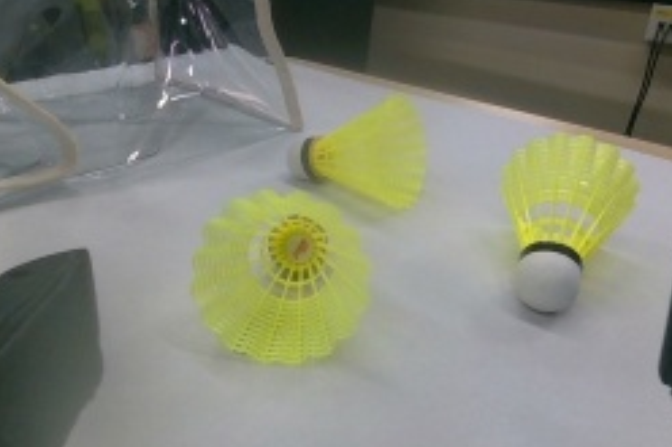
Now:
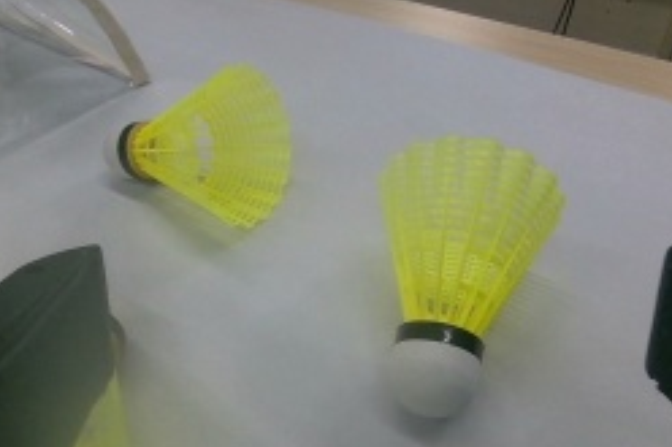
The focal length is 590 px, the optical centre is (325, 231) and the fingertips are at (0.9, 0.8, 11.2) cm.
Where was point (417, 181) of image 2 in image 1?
[535, 161]
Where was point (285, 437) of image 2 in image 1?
[440, 316]
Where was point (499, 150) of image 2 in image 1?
[594, 143]
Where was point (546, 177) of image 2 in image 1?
[626, 167]
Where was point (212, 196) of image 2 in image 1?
[370, 188]
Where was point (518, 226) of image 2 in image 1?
[607, 192]
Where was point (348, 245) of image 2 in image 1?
[472, 225]
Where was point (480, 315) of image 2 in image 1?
[581, 244]
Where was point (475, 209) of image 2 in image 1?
[577, 177]
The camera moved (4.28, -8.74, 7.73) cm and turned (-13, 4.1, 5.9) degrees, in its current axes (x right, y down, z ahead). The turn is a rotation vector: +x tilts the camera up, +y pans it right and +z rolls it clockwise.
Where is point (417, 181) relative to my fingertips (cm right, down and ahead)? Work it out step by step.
In image 1: (535, 161)
Lens distortion: small
With the camera's turn undone = (535, 161) rotated by (13, -4.1, -5.9) degrees = (484, 2)
Disparity in y = 2 − 181 = -179 px
Pixels from centre = 2 − 231 = -229 px
Depth = (focal length × move down − pixels from centre × move ahead) ÷ disparity = (590 × (-8.74) − (-229) × 7.73) ÷ (-179) = (-5156.6 − (-1770.17)) ÷ (-179) = -3386.43 ÷ (-179) = 18.9 cm
Right of the camera = (x − centre x) × depth ÷ focal length = (417 − 325) × 18.9 ÷ 590 = 2.9 cm
Down from the camera = (y − centre y) × depth ÷ focal length = (181 − 231) × 18.9 ÷ 590 = -1.6 cm
Offset = (right, down, depth) − fingertips = (2.9, -1.6, 18.9) − (0.9, 0.8, 11.2) = (2.0, -2.4, 7.7) cm
Between the fingers? no
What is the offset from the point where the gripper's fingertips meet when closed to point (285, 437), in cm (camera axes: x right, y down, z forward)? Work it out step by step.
In image 1: (440, 316)
Lens distortion: small
With the camera's turn undone = (440, 316) rotated by (13, -4.1, -5.9) degrees = (397, 171)
Disparity in y = 171 − 437 = -266 px
Pixels from centre = 171 − 231 = -60 px
Depth = (focal length × move down − pixels from centre × move ahead) ÷ disparity = (590 × (-8.74) − (-60) × 7.73) ÷ (-266) = (-5156.6 − (-463.8)) ÷ (-266) = -4692.8 ÷ (-266) = 17.6 cm
Right of the camera = (x − centre x) × depth ÷ focal length = (285 − 325) × 17.6 ÷ 590 = -1.2 cm
Down from the camera = (y − centre y) × depth ÷ focal length = (437 − 231) × 17.6 ÷ 590 = 6.1 cm
Offset = (right, down, depth) − fingertips = (-1.2, 6.1, 17.6) − (0.9, 0.8, 11.2) = (-2.1, 5.3, 6.4) cm
Between the fingers? no
